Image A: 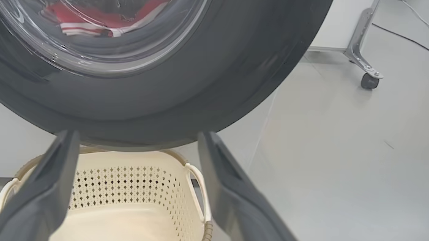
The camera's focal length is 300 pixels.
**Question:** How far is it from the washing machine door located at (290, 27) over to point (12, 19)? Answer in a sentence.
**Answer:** As the crow flies, the washing machine door located at (290, 27) to point (12, 19) is 34.8 centimeters.

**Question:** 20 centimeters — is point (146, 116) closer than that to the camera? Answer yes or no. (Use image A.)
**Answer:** no

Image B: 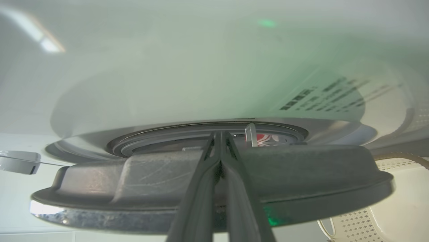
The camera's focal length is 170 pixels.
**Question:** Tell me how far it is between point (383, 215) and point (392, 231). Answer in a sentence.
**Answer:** The distance from point (383, 215) to point (392, 231) is 3.6 centimeters.

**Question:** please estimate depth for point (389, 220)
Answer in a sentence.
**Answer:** In camera coordinates, point (389, 220) has a depth of 36.3 centimeters.

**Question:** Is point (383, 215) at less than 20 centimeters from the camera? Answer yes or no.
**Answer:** no

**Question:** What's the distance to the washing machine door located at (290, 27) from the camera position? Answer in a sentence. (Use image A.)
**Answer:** The washing machine door located at (290, 27) sits 26.3 centimeters from the camera.

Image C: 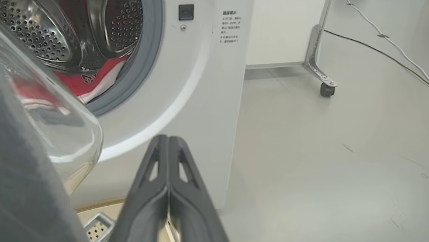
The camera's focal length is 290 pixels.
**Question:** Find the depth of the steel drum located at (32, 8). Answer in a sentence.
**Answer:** The estimated depth of the steel drum located at (32, 8) from the camera is 56.7 centimeters.

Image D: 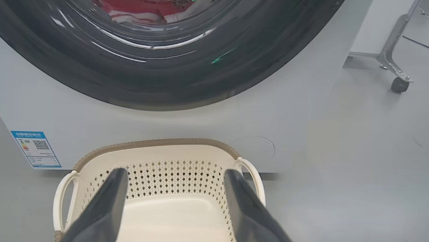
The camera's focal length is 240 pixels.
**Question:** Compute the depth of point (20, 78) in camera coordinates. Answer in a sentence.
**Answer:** Measured from the camera, point (20, 78) is 35.8 centimeters away.

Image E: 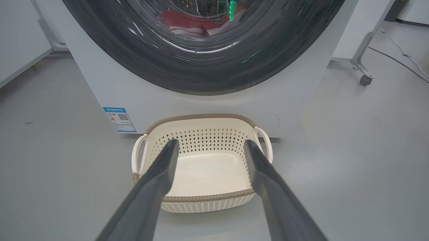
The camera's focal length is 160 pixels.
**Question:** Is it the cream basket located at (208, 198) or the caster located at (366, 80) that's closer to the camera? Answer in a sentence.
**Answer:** Between the caster located at (366, 80) and the cream basket located at (208, 198), the nearer to the camera turns out to be the cream basket.

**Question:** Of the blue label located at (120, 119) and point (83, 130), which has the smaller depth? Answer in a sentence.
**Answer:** Between the blue label located at (120, 119) and point (83, 130), the one that comes first in depth is the blue label located at (120, 119).

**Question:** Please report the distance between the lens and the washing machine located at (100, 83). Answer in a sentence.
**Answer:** The depth of the washing machine located at (100, 83) is 41.2 centimeters.

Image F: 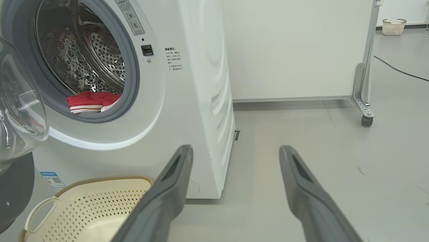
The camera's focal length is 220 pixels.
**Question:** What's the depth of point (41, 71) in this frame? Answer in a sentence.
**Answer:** Point (41, 71) is at a depth of 61.2 centimeters.

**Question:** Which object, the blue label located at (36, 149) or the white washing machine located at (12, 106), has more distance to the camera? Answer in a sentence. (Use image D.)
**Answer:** Between the blue label located at (36, 149) and the white washing machine located at (12, 106), the more distant from the lens is the blue label.

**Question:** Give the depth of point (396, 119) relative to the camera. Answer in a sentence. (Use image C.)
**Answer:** The camera is separated from point (396, 119) by 109.5 centimeters.

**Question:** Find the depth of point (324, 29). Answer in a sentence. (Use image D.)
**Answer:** The range from the camera to point (324, 29) is 36.6 centimeters.

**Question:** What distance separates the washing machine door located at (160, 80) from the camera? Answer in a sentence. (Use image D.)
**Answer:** By my estimate, the washing machine door located at (160, 80) is 34.2 centimeters from the camera.

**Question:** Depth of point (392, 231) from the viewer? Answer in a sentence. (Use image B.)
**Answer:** The z-distance from the camera to point (392, 231) is 35.0 centimeters.

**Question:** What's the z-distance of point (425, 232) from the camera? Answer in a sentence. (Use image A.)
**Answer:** Point (425, 232) sits 70.3 centimeters from the camera.

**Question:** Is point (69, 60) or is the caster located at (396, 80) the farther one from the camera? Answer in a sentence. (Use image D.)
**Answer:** Measured from the camera, the farther of point (69, 60) and the caster located at (396, 80) is the caster located at (396, 80).

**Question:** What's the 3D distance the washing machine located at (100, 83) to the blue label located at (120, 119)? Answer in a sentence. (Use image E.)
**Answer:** The 3D distance between the washing machine located at (100, 83) and the blue label located at (120, 119) comes to 12.2 centimeters.

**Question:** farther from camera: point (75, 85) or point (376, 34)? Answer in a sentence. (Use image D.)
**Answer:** Of point (75, 85) and point (376, 34), the more remote from the camera is point (376, 34).

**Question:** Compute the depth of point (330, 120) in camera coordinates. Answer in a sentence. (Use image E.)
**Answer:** The distance from the camera to point (330, 120) comes out to 67.5 centimeters.

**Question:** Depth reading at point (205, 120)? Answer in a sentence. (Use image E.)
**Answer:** Point (205, 120) sits 44.6 centimeters from the camera.

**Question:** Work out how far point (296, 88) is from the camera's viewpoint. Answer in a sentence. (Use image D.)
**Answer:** Along the camera's viewing axis, point (296, 88) is 42.2 centimeters out.

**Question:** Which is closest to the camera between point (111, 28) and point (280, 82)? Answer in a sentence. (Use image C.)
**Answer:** Between point (111, 28) and point (280, 82), the one that comes first in depth is point (111, 28).

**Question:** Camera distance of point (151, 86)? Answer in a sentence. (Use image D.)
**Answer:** The scene depth at point (151, 86) is 34.4 centimeters.

